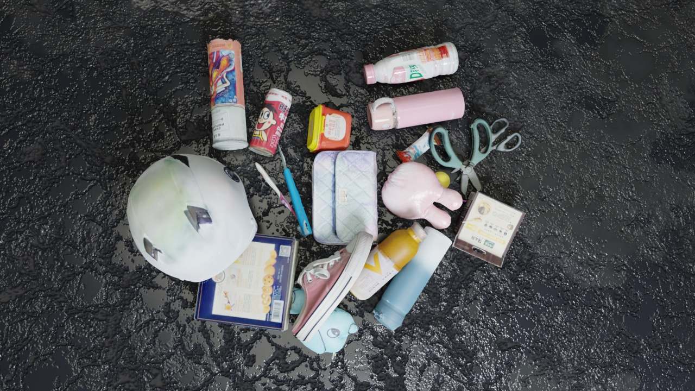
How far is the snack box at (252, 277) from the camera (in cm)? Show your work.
Opposite edges: (198, 284), (291, 296)
Real span parallel to the image plane ≈ 18.4 cm
Apparent span = sqrt((291 - 198)^2 + (296 - 284)^2) = 94 px
Focal length ≈ 500 px
Depth = focal length * real span / apparent span = 500 * 18.4 / 94 = 97.9 cm
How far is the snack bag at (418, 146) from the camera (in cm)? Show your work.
Opposite edges: (399, 158), (436, 135)
Real span parallel to the image plane ≈ 9.5 cm
Apparent span = sqrt((436 - 399)^2 + (158 - 135)^2) = 44 px
Depth = focal length * real span / apparent span = 500 * 9.5 / 44 = 108.0 cm
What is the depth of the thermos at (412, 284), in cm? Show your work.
Opposite edges: (439, 231), (381, 324)
Real span parallel to the image plane ≈ 22.3 cm
Apparent span = sqrt((439 - 381)^2 + (324 - 231)^2) = 110 px
Depth = focal length * real span / apparent span = 500 * 22.3 / 110 = 101.4 cm
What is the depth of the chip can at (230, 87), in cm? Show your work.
Opposite edges: (224, 39), (230, 150)
Real span parallel to the image plane ≈ 22.7 cm
Apparent span = sqrt((230 - 224)^2 + (150 - 39)^2) = 111 px
Depth = focal length * real span / apparent span = 500 * 22.7 / 111 = 102.3 cm
